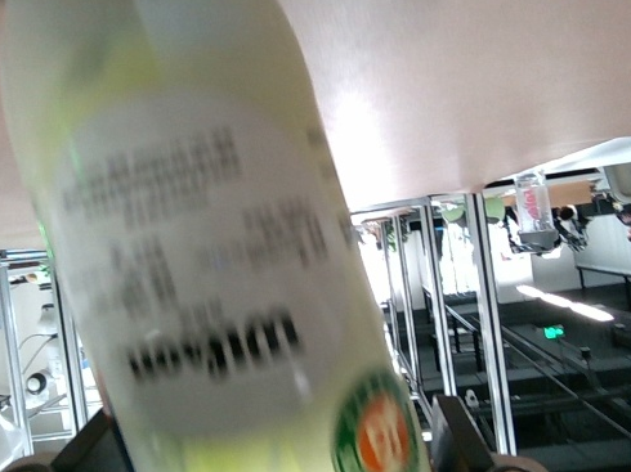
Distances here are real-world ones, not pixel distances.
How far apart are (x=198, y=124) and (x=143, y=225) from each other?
0.074 feet

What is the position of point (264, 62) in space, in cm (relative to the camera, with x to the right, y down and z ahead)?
(-1.1, -3.7, 10.5)

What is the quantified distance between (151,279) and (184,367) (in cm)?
1.8

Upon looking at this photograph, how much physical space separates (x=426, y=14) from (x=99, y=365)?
0.493ft

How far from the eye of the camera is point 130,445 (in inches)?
4.14

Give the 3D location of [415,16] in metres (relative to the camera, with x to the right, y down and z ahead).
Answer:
(0.035, -0.077, 0.173)

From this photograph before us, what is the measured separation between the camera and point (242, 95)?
102mm

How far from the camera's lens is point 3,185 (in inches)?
15.01

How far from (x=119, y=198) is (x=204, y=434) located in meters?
0.049

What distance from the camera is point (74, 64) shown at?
3.77 inches

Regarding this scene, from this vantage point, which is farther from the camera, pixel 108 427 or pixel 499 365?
pixel 499 365

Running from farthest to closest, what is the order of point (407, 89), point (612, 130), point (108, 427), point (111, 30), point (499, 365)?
point (499, 365) → point (612, 130) → point (407, 89) → point (108, 427) → point (111, 30)

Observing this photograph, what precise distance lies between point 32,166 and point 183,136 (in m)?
0.033

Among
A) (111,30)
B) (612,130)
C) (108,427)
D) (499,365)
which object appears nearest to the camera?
(111,30)

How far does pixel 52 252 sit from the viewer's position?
10.5 centimetres

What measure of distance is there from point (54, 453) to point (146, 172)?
78 mm

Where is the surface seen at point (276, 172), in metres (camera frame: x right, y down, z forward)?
(-0.008, -0.013, 0.103)

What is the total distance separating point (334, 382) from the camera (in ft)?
0.344

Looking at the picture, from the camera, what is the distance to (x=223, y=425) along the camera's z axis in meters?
0.098

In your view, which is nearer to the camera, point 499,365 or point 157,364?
point 157,364

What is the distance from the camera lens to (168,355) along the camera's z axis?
98 mm

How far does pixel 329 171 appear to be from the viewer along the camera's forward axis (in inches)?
4.49
